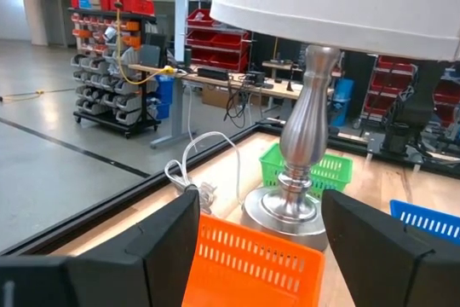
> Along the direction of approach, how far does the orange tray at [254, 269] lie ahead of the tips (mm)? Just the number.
141
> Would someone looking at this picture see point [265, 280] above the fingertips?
no
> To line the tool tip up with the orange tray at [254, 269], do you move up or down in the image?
down
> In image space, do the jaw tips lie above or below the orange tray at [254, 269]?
above
